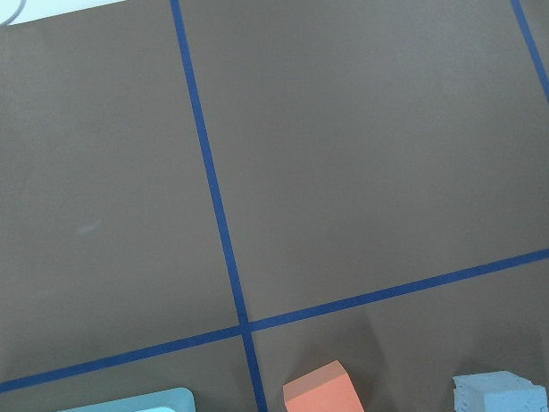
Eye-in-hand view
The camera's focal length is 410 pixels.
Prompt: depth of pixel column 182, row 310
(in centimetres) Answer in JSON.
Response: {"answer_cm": 43.8}

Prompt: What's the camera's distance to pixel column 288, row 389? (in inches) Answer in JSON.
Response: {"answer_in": 16.0}

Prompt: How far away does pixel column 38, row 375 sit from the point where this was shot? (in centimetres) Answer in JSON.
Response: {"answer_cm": 42.5}

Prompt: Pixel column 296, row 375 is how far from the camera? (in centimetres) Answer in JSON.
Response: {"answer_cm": 42.9}

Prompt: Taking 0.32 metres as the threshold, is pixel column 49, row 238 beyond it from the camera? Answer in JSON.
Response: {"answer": true}

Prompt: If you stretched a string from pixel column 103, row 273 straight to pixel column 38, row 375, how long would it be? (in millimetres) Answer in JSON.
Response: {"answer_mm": 121}

